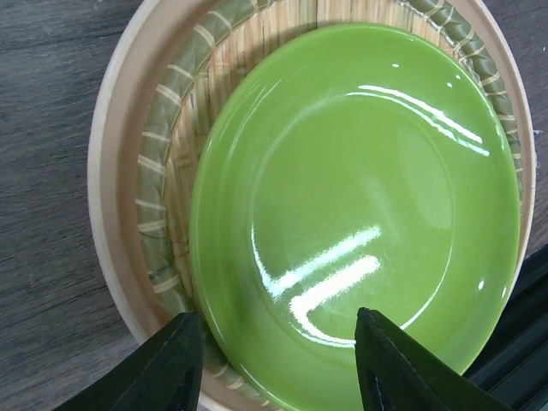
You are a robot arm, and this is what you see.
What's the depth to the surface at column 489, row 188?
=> 15.6 centimetres
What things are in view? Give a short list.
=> green plate, woven plate, beige round rim, black gripper fingers, dark wood-look surface
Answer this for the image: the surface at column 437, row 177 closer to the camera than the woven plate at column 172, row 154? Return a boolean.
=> False
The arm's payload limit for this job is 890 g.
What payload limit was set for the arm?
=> 890 g
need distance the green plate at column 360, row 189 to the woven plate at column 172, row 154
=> 7.5 centimetres
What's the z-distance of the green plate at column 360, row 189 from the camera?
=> 13.8 centimetres
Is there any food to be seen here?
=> No, there is no food in view.
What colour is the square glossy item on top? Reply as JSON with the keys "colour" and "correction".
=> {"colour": "green", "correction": "The glossy item is round, not square."}
